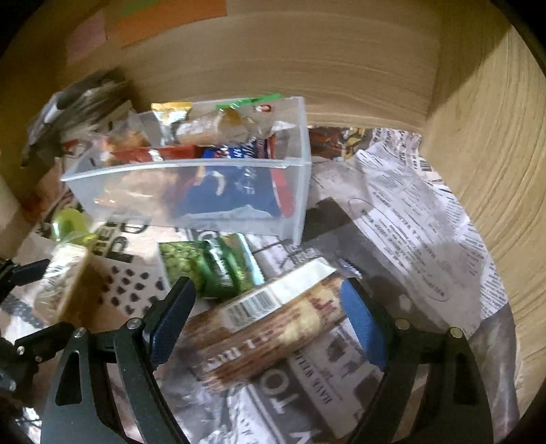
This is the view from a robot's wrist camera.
As for the long biscuit pack at 270,328 and the green pea packet at 208,266, the farther away is the green pea packet.
As for the slick newspaper at 410,219 and the spot at pixel 425,299, the farther away is the slick newspaper at 410,219.
As for the spot at pixel 293,401 and the spot at pixel 401,166, the farther away is the spot at pixel 401,166.
As for the spot at pixel 357,234 and the spot at pixel 250,160, the farther away is the spot at pixel 357,234.
As for the spot at pixel 201,140 and the spot at pixel 161,164, the farther away is the spot at pixel 201,140.
